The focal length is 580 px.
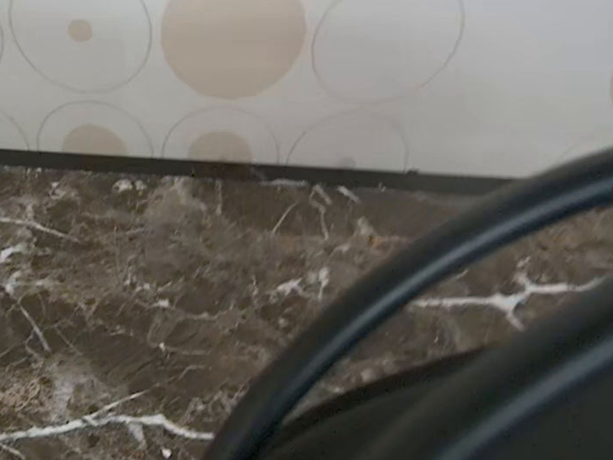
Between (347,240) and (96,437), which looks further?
(347,240)

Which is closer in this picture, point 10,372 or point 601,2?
point 10,372

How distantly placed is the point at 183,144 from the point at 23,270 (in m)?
0.175

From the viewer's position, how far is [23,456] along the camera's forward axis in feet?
1.114

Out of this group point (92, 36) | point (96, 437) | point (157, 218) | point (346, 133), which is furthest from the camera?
point (346, 133)

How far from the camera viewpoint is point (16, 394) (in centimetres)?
36.0

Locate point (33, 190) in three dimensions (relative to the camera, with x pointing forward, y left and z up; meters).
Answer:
(0.449, 0.223, 0.031)

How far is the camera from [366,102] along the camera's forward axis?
506 mm

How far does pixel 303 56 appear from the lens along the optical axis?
0.467m

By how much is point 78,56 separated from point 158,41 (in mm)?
63

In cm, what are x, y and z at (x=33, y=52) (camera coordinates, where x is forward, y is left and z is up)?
(42.9, 20.9, 12.7)

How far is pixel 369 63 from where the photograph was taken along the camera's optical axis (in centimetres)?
47.8

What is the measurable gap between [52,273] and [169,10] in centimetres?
19.6

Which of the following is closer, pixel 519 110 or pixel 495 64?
pixel 495 64

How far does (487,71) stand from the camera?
496mm

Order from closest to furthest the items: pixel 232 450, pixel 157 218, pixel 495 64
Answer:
pixel 232 450 → pixel 157 218 → pixel 495 64

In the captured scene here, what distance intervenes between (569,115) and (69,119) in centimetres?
40.2

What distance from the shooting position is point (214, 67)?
46.3cm

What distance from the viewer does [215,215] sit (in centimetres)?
47.2

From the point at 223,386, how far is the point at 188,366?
2.8cm

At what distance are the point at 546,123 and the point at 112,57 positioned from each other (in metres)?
0.349

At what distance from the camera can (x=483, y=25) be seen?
46.6 centimetres

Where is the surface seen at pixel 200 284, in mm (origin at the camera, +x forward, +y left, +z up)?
(436, 82, -39)
